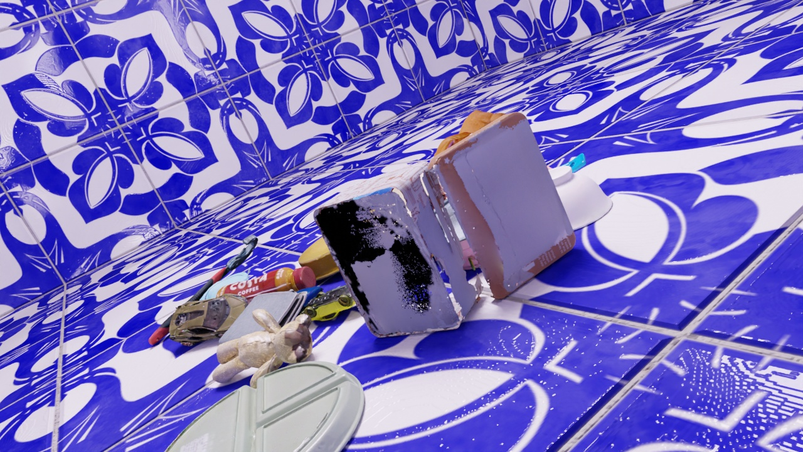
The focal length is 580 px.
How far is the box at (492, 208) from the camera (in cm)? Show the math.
Endpoints: (345, 283), (553, 184)
Physical size ≈ 25.7 cm
Apparent size = √((553 − 345)² + (283 − 184)²) = 230 px
Distance from the camera = focal length × physical size ÷ apparent size = 580 × 25.7 ÷ 230 = 64.8 cm
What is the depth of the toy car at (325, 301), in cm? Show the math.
Endpoints: (303, 313), (346, 286)
Physical size ≈ 7.1 cm
Apparent size = √((346 − 303)² + (313 − 286)²) = 51 px
Distance from the camera = focal length × physical size ÷ apparent size = 580 × 7.1 ÷ 51 = 80.7 cm
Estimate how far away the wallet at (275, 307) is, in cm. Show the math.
Endpoints: (219, 342), (305, 293)
Physical size ≈ 14.3 cm
Apparent size = √((305 − 219)² + (342 − 293)²) = 99 px
Distance from the camera = focal length × physical size ÷ apparent size = 580 × 14.3 ÷ 99 = 83.8 cm
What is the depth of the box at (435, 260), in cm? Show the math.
Endpoints: (376, 191), (444, 270)
Physical size ≈ 15.0 cm
Apparent size = √((444 − 376)² + (270 − 191)²) = 104 px
Distance from the camera = focal length × physical size ÷ apparent size = 580 × 15.0 ÷ 104 = 83.7 cm
